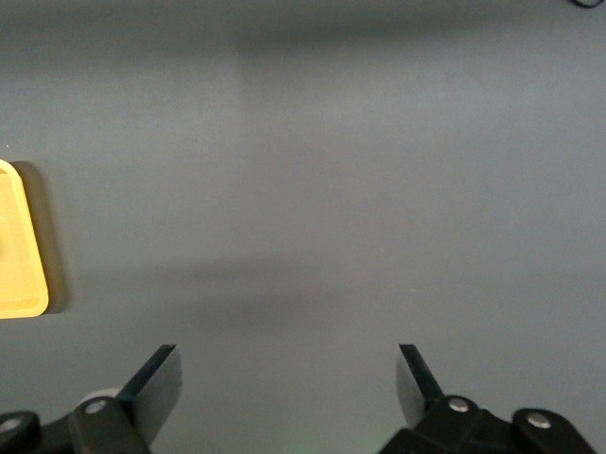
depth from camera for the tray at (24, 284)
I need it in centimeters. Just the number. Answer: 62.8
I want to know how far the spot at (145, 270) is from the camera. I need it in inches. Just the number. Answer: 24.2
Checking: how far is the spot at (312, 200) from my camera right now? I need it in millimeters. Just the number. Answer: 574
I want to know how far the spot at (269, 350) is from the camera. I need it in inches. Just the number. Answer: 24.8
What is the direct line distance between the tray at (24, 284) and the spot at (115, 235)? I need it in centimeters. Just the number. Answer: 19.4
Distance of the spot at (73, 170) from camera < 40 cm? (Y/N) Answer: N
